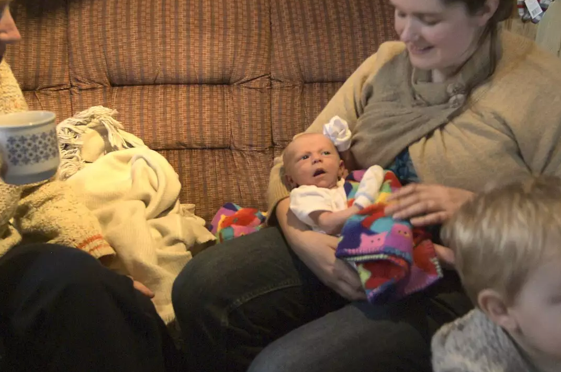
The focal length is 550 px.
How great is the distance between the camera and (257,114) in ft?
5.98

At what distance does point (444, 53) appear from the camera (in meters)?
1.12

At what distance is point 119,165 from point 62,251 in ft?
1.95

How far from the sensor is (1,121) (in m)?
0.94

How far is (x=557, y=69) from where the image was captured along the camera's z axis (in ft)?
3.65

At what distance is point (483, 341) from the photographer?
88 centimetres

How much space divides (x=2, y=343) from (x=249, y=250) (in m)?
0.52

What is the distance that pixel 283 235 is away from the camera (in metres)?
1.33

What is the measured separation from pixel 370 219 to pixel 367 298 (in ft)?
0.51

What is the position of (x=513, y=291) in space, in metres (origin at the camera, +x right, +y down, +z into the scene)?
(0.35, 0.16, 0.84)

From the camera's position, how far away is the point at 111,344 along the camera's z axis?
1.05m

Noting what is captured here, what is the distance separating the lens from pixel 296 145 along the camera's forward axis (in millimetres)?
1358

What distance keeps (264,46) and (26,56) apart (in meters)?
0.76

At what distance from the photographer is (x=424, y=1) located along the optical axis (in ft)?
3.50

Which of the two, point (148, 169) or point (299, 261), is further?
point (148, 169)

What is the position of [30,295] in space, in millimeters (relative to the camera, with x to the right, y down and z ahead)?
(-463, 201, 1064)

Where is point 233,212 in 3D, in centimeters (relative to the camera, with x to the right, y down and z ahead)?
(-14, 8, 165)

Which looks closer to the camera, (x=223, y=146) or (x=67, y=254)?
(x=67, y=254)

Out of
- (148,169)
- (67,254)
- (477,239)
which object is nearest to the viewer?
(477,239)

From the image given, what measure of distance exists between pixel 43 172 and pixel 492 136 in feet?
2.81

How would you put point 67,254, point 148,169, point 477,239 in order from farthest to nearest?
1. point 148,169
2. point 67,254
3. point 477,239

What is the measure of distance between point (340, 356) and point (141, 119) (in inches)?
42.7
